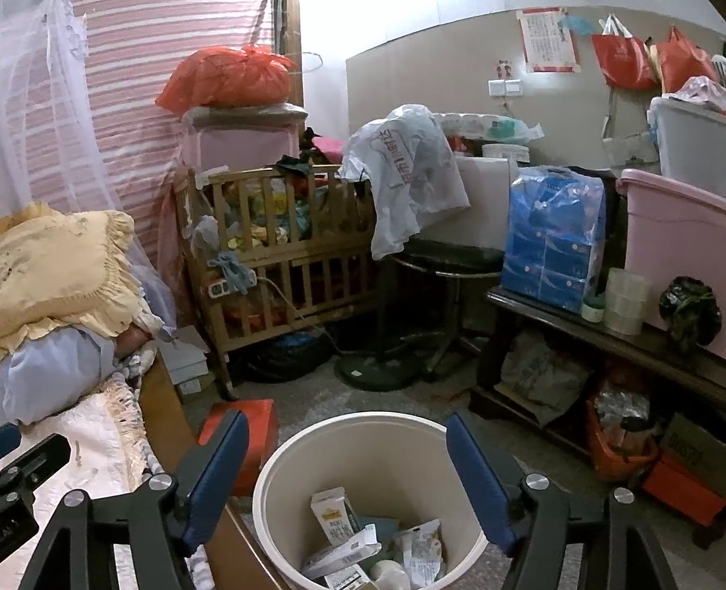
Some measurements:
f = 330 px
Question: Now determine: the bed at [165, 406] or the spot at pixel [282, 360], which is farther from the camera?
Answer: the spot at pixel [282, 360]

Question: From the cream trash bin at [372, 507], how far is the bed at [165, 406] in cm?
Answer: about 38.0 cm

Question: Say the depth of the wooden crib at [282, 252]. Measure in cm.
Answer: about 115.4 cm

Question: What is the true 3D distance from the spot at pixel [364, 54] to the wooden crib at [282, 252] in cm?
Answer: about 161.0 cm

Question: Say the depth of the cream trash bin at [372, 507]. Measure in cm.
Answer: about 46.0 cm

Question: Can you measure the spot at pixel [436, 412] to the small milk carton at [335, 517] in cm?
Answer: about 76.9 cm

